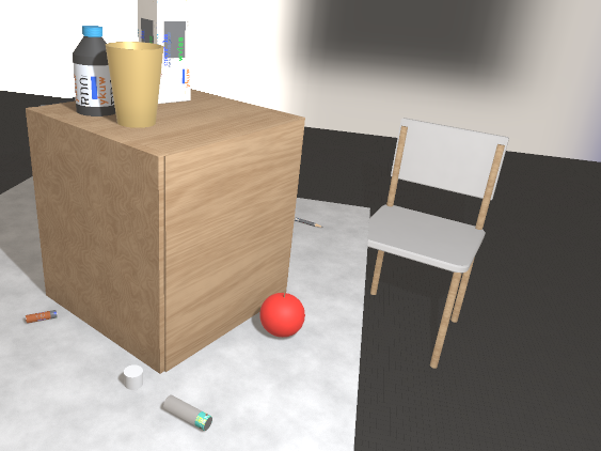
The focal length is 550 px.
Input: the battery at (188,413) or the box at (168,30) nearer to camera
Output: the battery
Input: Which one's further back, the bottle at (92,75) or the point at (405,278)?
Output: the point at (405,278)
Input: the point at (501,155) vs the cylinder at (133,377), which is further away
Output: the point at (501,155)
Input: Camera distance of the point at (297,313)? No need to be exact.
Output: 92 centimeters
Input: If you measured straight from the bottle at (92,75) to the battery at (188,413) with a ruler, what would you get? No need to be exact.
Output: 51 centimeters
